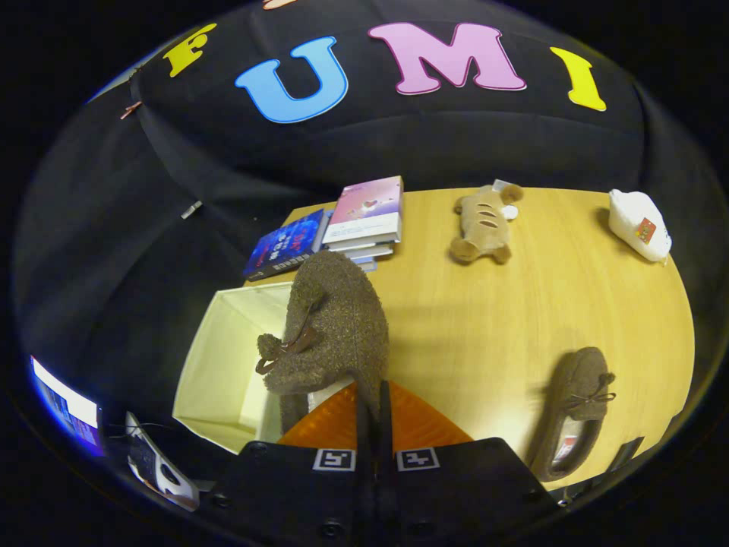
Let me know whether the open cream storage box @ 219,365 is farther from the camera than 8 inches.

Yes.

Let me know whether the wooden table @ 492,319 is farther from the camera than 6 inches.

Yes.

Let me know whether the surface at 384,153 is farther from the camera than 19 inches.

Yes.

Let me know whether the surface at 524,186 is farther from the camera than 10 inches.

Yes.

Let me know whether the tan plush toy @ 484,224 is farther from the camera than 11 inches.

Yes.

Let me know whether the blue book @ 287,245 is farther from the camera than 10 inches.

Yes.

